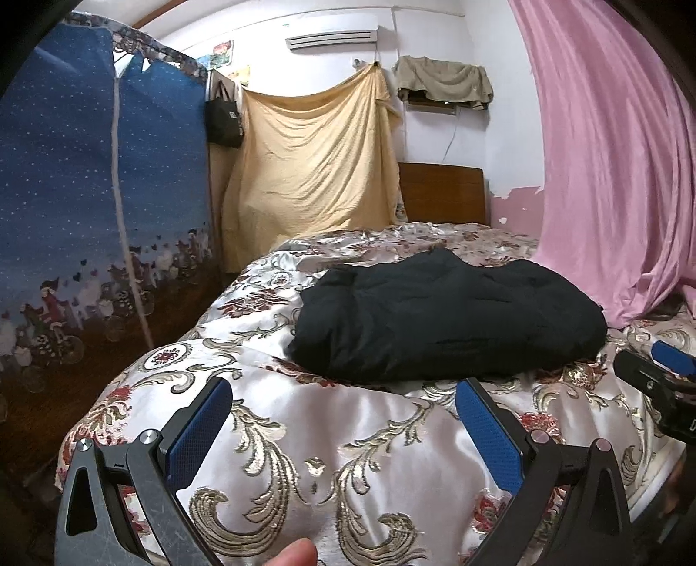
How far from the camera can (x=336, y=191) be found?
157.8 cm

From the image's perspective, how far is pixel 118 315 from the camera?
67.2 centimetres

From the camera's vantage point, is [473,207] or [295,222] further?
[473,207]

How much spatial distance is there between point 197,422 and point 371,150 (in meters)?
1.937

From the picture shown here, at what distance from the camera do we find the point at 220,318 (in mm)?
438

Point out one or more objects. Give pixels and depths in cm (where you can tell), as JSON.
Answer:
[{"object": "pink curtain", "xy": [617, 165]}, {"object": "black padded garment", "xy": [448, 320], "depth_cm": 31.6}, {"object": "wooden headboard", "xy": [441, 191], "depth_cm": 187.9}, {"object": "blue fabric wardrobe", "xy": [87, 209]}, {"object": "floral satin bedspread", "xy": [304, 435], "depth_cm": 17.3}, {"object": "yellow sheet", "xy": [313, 165], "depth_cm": 159.2}]

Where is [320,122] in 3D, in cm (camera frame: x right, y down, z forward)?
(-17.4, -132.4, 164.2)

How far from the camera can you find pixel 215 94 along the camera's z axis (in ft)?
3.920

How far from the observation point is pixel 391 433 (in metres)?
0.189

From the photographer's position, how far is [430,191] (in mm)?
1885

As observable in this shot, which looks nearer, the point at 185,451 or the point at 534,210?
the point at 185,451

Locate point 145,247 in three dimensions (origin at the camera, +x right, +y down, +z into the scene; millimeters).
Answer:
(-753, -209, 795)

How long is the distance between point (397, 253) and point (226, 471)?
1.006 metres

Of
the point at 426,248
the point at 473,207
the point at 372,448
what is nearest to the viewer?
the point at 372,448

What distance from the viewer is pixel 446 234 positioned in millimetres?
1594

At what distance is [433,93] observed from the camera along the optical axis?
1.538 m

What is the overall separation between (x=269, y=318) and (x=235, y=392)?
0.246m

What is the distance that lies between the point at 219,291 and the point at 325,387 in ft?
4.493
